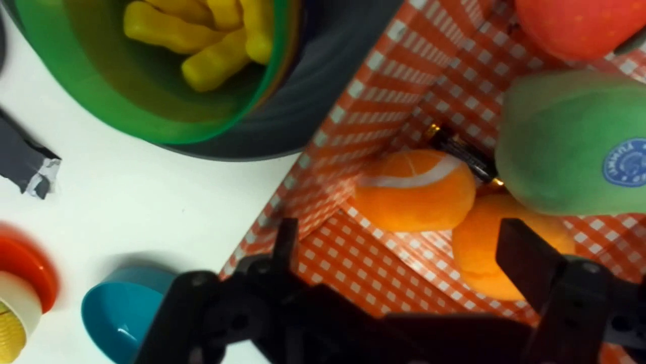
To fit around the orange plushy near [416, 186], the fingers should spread 4 centimeters.
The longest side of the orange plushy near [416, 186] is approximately 6 centimeters.
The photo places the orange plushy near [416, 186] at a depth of 18 centimeters.
